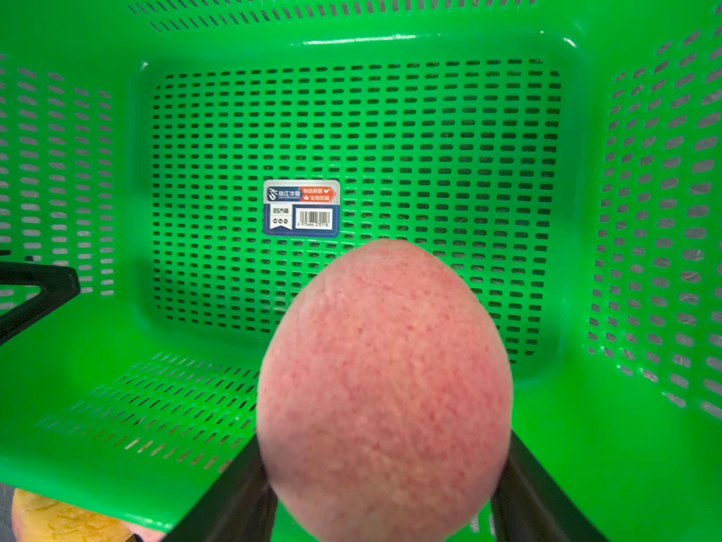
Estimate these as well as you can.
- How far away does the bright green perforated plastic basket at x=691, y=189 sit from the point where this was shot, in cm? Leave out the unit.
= 10.2
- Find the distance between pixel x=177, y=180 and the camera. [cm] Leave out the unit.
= 23.2
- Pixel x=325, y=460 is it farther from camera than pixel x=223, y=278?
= no
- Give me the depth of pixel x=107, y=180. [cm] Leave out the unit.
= 22.7
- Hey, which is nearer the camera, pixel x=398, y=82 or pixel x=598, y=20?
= pixel x=598, y=20
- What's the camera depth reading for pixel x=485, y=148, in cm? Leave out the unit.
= 17.8
